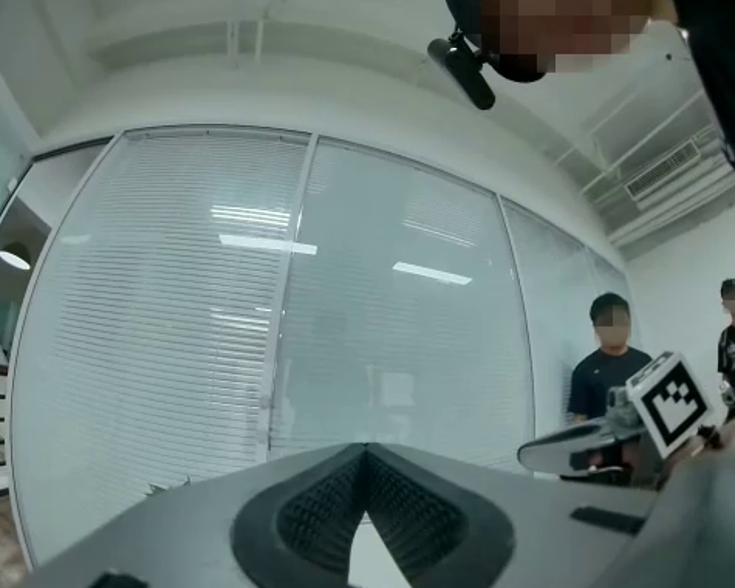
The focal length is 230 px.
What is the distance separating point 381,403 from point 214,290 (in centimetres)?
64.9

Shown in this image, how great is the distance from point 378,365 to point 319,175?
0.83m

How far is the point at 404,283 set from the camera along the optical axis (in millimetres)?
878

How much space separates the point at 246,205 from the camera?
821 millimetres

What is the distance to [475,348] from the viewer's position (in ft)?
2.88

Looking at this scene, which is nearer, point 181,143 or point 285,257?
point 285,257

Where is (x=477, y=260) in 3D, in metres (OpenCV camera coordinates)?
(0.520, -0.166, 1.060)

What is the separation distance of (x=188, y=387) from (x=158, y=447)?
0.21 meters

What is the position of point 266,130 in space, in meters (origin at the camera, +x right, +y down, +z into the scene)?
(-0.487, -0.827, 1.007)

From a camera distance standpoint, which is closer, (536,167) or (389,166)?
(389,166)

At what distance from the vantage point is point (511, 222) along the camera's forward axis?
1.30m

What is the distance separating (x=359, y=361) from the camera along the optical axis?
28.26 inches

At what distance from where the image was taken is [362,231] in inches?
35.98

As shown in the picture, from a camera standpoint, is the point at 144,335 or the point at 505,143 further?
the point at 505,143

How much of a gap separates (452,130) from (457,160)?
1.267ft

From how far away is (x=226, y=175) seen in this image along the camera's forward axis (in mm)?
851

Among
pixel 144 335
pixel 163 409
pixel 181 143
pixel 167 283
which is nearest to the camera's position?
pixel 163 409

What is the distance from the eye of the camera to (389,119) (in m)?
1.32

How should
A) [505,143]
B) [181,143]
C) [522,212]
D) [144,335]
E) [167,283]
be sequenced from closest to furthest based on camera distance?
[144,335], [167,283], [181,143], [522,212], [505,143]

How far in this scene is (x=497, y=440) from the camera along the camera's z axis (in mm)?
768

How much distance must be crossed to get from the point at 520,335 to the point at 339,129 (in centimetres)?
139.3

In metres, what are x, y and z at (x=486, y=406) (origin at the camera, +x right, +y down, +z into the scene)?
(0.479, 0.435, 0.803)

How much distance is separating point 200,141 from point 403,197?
101.4cm
